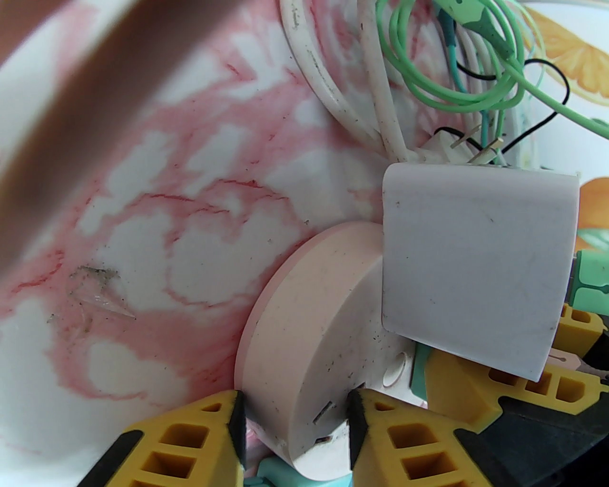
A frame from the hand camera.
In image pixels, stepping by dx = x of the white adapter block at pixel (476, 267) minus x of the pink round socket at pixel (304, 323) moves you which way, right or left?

Right

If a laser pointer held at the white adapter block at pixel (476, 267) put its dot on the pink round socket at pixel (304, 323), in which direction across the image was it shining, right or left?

Left

